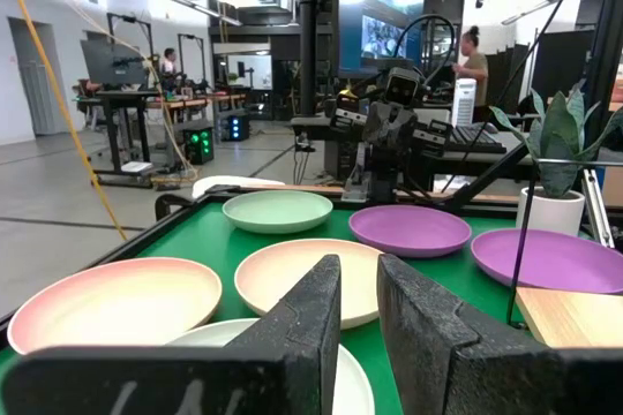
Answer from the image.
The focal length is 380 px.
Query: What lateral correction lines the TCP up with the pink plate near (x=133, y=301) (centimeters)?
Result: For the fingers to line up with the pink plate near (x=133, y=301), the hand should shift 23.2cm to the left.
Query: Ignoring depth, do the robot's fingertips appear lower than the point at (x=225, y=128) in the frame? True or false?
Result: True.
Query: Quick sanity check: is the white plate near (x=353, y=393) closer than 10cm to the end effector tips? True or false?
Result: false
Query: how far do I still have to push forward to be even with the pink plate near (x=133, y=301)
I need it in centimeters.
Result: Along where the gripper points, the separation between its tips and the pink plate near (x=133, y=301) is 26.9cm.
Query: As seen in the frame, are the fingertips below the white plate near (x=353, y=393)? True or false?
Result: False.
